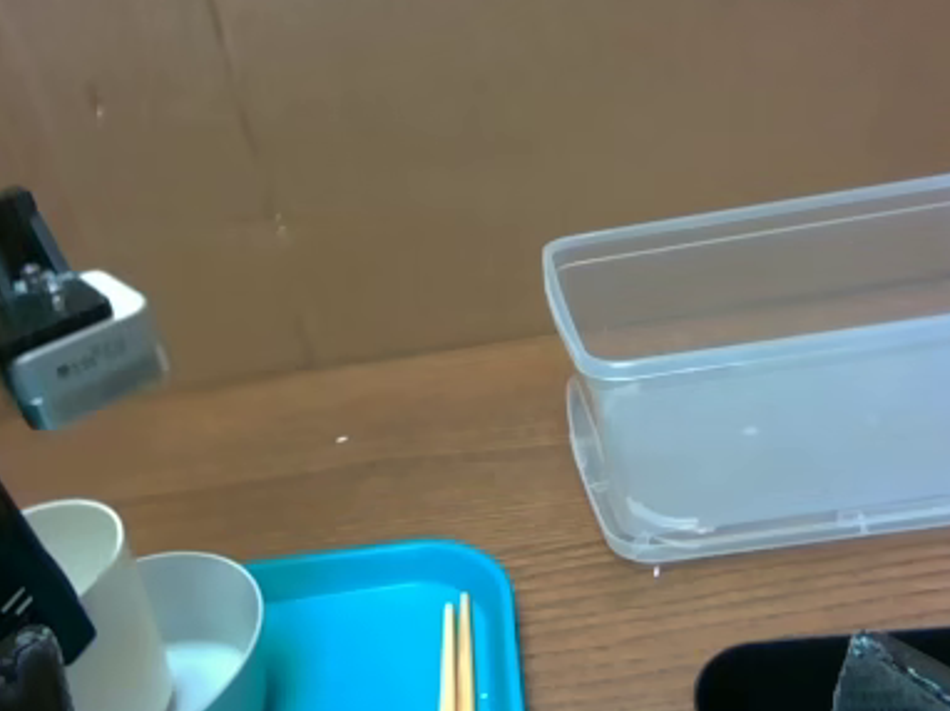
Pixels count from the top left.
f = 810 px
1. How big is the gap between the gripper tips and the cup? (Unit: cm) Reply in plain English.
The cup sits 23.6 cm from the gripper's fingertips.
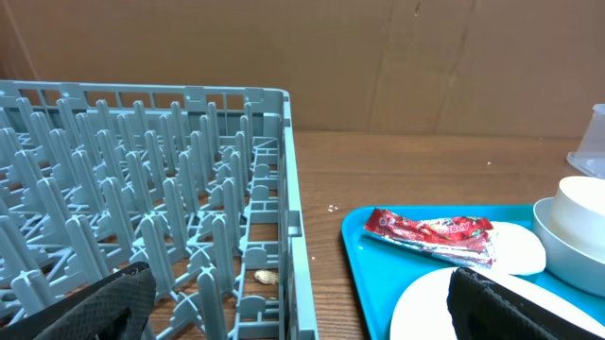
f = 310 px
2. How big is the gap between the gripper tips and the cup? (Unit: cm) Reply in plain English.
The cup sits 30.9 cm from the gripper's fingertips.
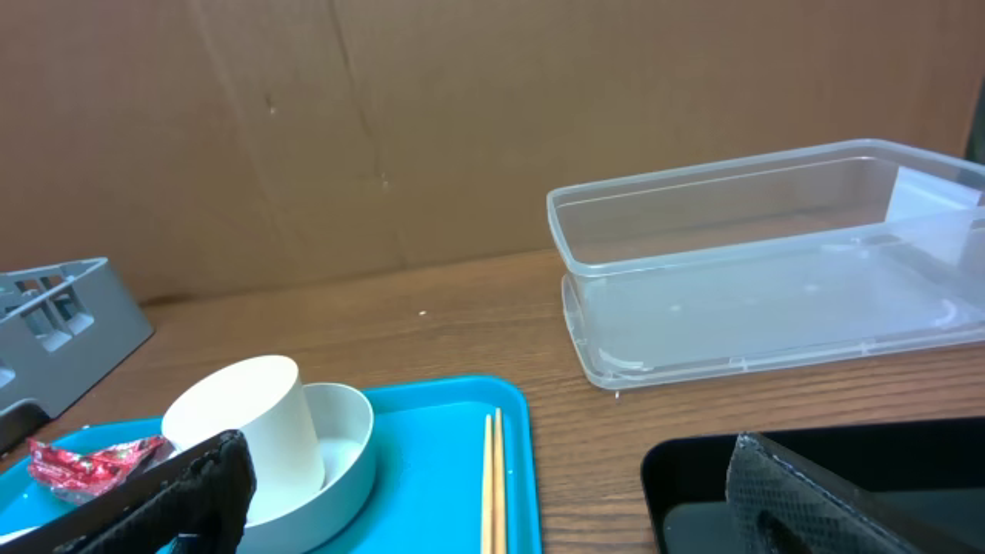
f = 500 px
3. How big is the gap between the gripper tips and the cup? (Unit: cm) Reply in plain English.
The cup sits 24.4 cm from the gripper's fingertips.
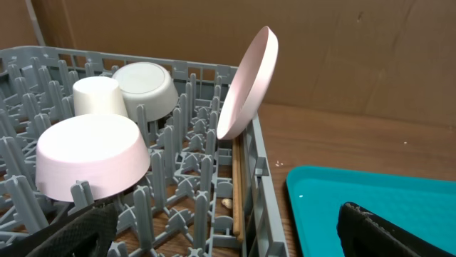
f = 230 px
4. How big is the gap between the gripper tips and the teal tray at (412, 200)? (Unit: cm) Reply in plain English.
The teal tray sits 37.7 cm from the gripper's fingertips.
